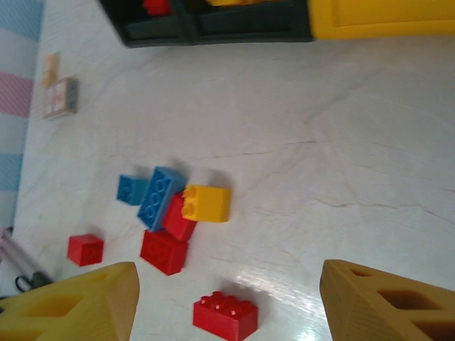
Q1. Does a band rising from the image's bottom edge touch the red lego seen at 228,317 before it touches the blue plastic brick seen at 166,182?
A1. Yes.

Q2. In a 180-degree rotated copy of this photo, is the gripper to the right of the blue plastic brick seen at 166,182?
A2. No.

